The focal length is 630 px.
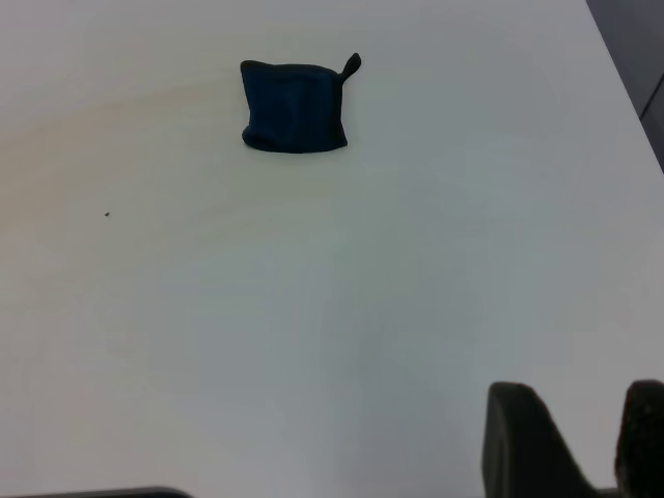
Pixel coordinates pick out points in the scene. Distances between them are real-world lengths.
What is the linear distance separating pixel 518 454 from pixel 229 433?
407 mm

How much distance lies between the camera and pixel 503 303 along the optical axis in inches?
20.91

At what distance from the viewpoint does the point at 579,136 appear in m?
0.63

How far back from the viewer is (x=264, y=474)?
461mm

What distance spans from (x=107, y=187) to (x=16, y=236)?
0.09 metres

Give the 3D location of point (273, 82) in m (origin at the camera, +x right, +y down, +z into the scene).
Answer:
(-0.052, -0.169, 0.621)

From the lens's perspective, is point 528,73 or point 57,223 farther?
point 528,73

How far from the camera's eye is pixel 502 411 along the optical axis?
11.1 centimetres

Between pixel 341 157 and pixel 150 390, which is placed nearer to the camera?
pixel 150 390

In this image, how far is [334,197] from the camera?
0.59 m

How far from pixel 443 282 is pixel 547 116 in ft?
0.76

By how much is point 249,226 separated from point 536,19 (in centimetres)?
42.3

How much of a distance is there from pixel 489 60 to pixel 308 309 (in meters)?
0.36

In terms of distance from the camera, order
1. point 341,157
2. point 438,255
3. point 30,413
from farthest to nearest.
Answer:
point 341,157
point 438,255
point 30,413

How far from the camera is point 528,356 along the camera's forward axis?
506 mm

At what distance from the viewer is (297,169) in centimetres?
61.4

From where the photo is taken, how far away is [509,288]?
539 millimetres

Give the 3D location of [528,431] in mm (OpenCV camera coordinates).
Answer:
(33, 29, 103)

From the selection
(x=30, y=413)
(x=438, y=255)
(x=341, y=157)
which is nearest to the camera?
(x=30, y=413)

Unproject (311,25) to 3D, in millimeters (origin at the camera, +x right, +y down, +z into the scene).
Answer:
(-17, -263, 728)

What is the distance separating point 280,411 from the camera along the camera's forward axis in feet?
1.59

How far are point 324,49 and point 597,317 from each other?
0.40 m

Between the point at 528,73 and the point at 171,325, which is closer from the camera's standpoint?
the point at 171,325
